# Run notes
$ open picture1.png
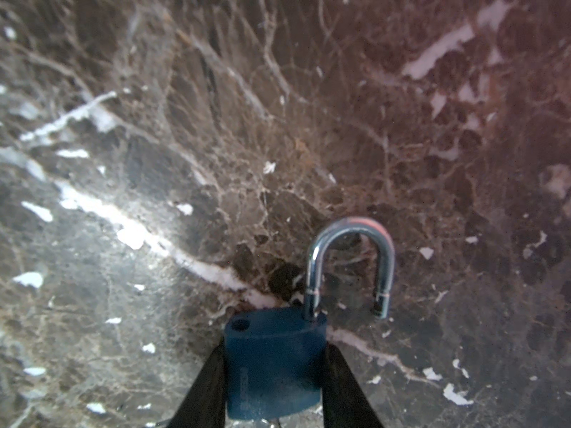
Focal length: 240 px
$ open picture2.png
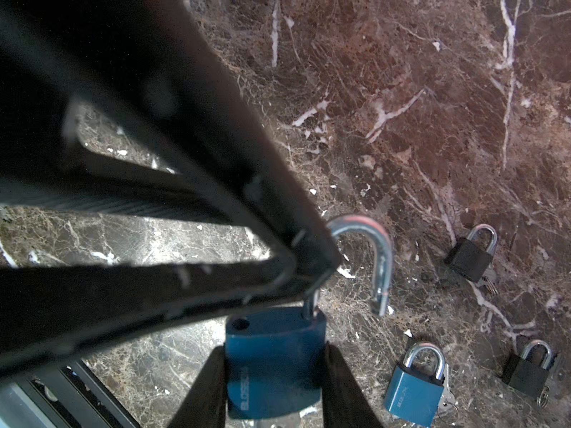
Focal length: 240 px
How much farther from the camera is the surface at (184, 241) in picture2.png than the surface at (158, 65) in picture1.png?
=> 0.158 metres
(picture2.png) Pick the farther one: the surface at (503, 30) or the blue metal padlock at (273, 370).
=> the surface at (503, 30)
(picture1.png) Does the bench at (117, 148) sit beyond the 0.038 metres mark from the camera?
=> yes
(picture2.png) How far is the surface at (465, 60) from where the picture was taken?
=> about 0.246 metres
